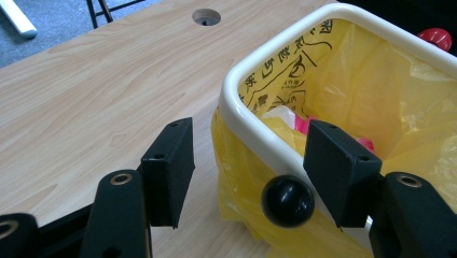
Operator: Quick check: width of the black ball at 288,200 (mm)?
Robot: 20 millimetres
Operator: Where along the depth axis is the bag at 377,97, counting from the camera (mm)?
Robot: 215 millimetres
Operator: Does the red ball at 437,37 or the black ball at 288,200 sit farther from the camera?
Robot: the red ball
